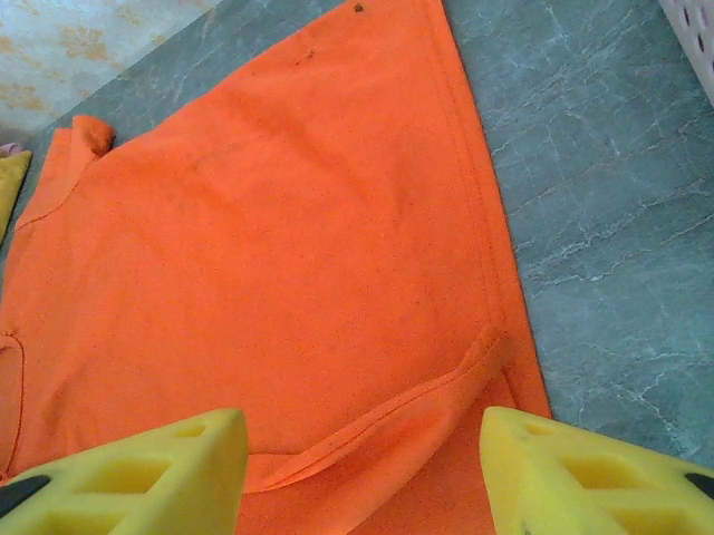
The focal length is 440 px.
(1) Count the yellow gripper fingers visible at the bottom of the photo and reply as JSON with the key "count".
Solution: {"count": 2}
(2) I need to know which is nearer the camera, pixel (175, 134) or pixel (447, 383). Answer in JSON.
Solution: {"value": "pixel (447, 383)"}
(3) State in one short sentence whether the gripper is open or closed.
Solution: The gripper is open.
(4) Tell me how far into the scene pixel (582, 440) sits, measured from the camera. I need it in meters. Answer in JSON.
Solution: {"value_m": 0.074}
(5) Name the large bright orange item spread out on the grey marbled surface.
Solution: A t-shirt
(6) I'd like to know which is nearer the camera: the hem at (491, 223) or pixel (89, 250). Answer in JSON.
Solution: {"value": "hem at (491, 223)"}
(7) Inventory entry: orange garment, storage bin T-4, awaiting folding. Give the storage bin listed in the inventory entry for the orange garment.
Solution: Bin T-4
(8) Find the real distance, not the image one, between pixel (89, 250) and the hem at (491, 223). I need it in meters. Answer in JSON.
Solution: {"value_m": 0.390}
